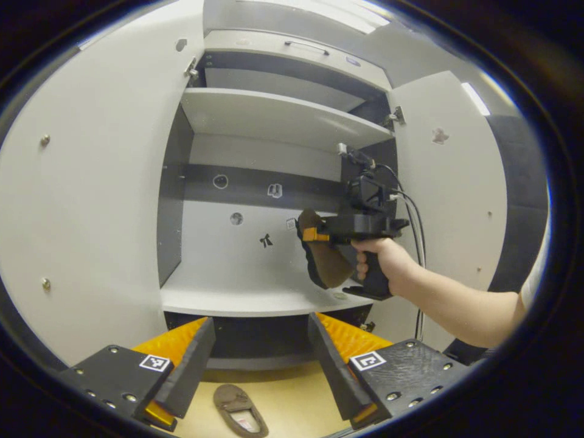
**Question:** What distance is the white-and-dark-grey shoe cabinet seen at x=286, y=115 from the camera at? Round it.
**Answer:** 39 centimetres

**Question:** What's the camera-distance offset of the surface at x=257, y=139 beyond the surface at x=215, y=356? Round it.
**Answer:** 20 centimetres

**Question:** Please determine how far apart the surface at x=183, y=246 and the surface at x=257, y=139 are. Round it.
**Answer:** 42 centimetres

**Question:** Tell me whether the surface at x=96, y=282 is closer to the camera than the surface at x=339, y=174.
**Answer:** Yes

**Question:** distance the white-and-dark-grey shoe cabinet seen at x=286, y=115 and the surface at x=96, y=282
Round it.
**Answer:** 48 centimetres

